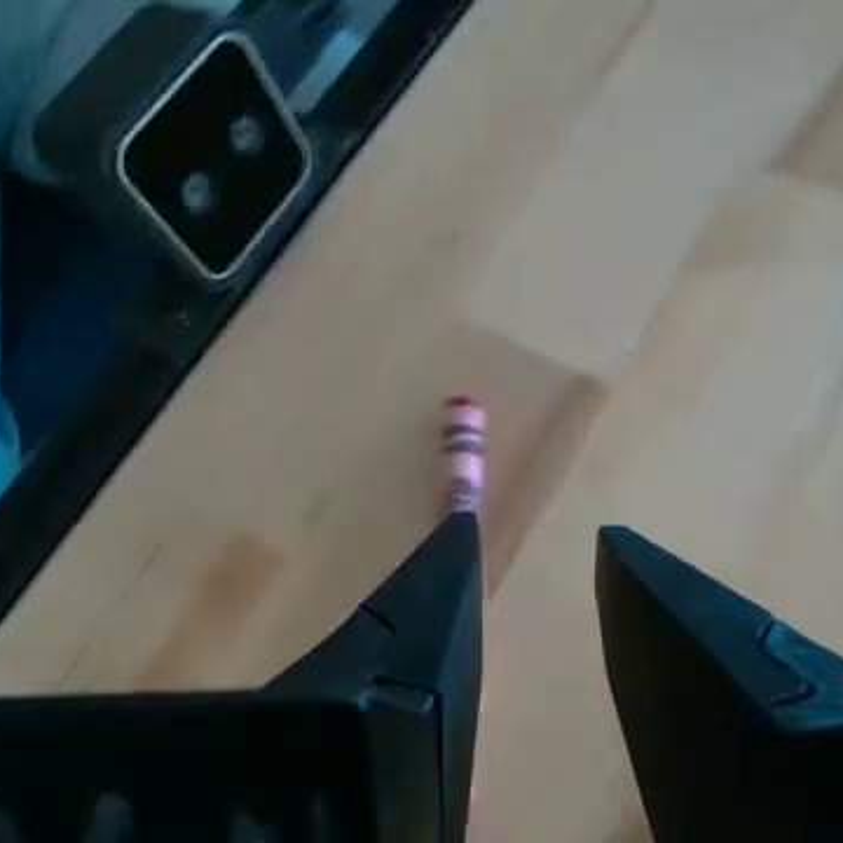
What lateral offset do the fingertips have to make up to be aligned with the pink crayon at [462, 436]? left: 1.6 centimetres
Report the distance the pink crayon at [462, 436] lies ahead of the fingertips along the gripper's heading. around 6.2 centimetres
